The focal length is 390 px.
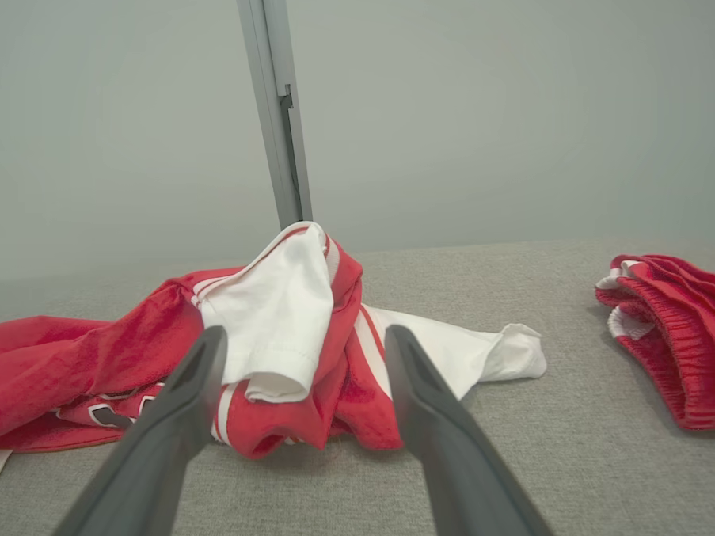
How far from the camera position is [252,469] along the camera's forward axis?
7.58 inches

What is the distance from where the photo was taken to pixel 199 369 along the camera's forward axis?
0.083 m

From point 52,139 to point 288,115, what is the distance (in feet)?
1.460

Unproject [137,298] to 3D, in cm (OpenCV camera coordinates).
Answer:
(-21.8, 2.9, 35.7)

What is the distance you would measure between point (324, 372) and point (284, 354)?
0.028 meters

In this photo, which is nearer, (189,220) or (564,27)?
(564,27)

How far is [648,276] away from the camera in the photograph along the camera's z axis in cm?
26.9

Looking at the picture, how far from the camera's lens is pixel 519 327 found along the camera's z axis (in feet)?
0.842

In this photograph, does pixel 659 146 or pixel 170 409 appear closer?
pixel 170 409

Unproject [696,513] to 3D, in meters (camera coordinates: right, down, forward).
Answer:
(0.150, 0.109, 0.181)

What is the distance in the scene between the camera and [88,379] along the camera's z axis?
0.196 metres

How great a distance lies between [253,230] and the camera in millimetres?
755

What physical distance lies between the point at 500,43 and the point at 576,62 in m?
0.114

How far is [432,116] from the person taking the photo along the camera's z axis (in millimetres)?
656

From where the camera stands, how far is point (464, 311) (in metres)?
0.314

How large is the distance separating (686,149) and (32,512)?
900mm

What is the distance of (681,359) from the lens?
215 mm

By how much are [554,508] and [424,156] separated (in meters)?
0.583

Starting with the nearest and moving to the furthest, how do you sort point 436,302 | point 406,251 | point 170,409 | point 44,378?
1. point 170,409
2. point 44,378
3. point 436,302
4. point 406,251

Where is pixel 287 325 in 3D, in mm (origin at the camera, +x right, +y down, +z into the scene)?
(-32, 26, 175)

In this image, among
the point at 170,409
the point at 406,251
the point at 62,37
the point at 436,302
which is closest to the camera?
the point at 170,409

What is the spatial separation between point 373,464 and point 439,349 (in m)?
0.073

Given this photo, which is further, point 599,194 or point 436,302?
point 599,194
